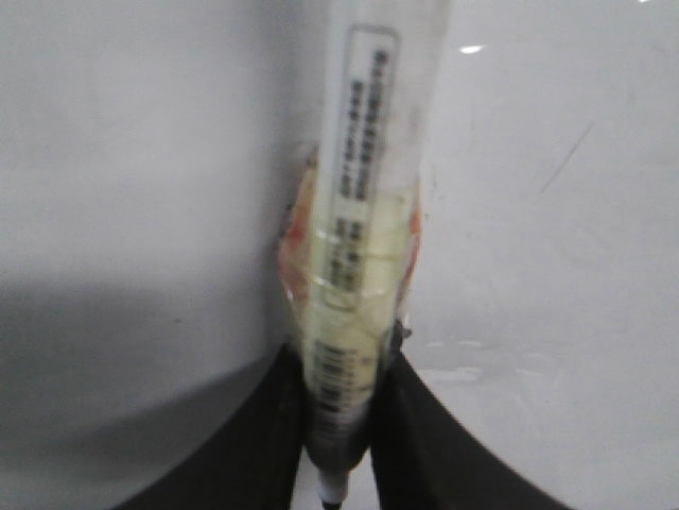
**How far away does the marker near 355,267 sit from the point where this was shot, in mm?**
98

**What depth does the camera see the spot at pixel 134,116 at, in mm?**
91

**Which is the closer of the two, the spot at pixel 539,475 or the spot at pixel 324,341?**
spot at pixel 324,341

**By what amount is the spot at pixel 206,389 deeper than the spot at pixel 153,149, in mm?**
26

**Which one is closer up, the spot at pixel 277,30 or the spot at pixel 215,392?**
spot at pixel 277,30

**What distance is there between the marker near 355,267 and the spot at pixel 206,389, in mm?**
49

